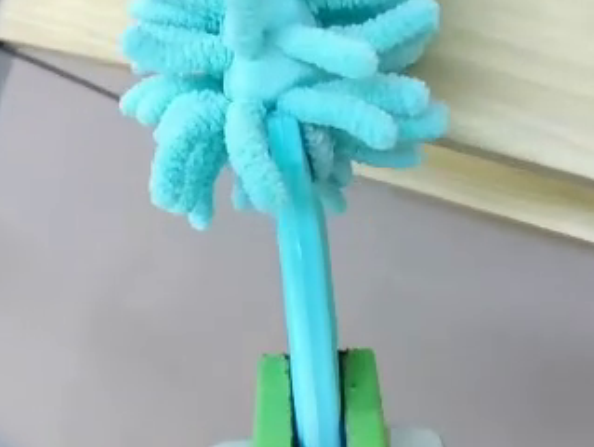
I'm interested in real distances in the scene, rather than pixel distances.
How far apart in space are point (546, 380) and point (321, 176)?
387 millimetres

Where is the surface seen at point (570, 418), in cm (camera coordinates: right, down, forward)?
(19.5, 14.0, 44.5)

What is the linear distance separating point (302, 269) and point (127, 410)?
495mm

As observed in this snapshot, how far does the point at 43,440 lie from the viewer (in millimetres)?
613

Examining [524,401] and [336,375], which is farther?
[524,401]

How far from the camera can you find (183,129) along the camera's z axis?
13.5cm

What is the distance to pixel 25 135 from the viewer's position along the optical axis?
66.7 cm

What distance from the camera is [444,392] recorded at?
49.7cm

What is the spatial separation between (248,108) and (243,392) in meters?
0.419

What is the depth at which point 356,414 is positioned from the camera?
128 millimetres

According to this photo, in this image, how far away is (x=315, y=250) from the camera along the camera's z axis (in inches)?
5.22

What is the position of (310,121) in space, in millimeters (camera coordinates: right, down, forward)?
(3, -20, 130)

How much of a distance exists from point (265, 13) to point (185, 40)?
0.064 ft

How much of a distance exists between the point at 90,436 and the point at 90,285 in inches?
5.60

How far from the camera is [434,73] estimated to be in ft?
0.476

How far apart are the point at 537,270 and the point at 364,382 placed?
0.374m

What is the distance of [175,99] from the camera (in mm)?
139

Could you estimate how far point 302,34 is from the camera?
0.128m

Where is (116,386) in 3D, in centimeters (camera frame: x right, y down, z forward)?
(-16.2, 14.7, 58.4)
